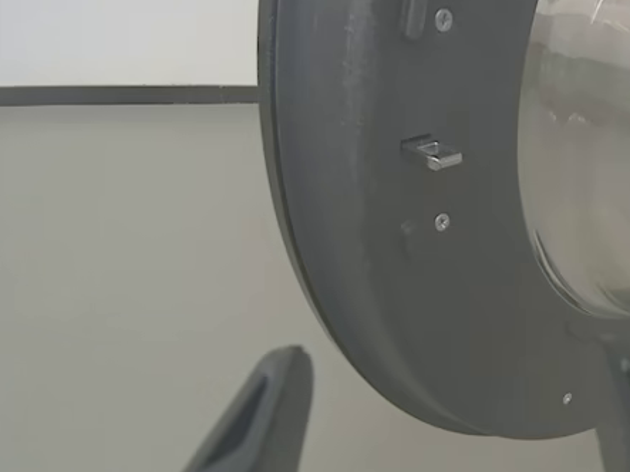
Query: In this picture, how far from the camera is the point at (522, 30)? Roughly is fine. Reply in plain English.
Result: Roughly 23 centimeters.
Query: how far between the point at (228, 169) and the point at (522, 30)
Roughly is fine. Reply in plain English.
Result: About 111 centimeters apart.
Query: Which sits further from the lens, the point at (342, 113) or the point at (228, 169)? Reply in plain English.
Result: I think the point at (228, 169).
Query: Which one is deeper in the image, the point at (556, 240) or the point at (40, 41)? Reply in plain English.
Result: The point at (40, 41) is further away.
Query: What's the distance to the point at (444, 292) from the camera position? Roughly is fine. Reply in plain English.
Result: Roughly 27 centimeters.
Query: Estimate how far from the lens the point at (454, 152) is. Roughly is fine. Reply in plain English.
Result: 24 centimeters.
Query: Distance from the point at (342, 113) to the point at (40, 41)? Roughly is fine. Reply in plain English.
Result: Straight line: 148 centimeters.
